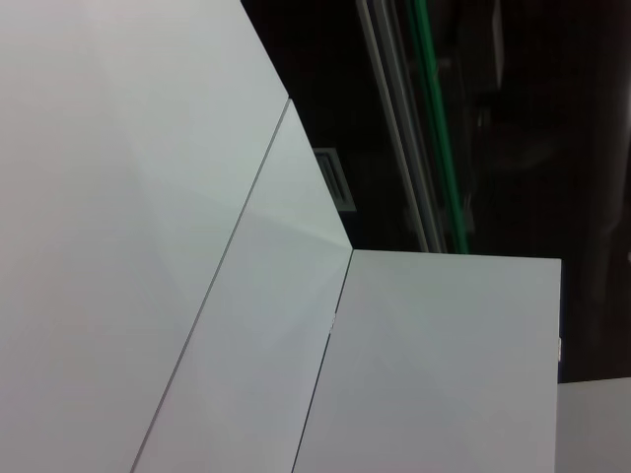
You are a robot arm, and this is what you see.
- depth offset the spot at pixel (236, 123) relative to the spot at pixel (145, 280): 16.6 centimetres
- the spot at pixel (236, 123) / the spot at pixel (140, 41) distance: 20.4 centimetres
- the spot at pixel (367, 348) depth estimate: 109.1 centimetres
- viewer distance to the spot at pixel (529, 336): 105.0 centimetres
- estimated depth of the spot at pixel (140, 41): 60.0 centimetres
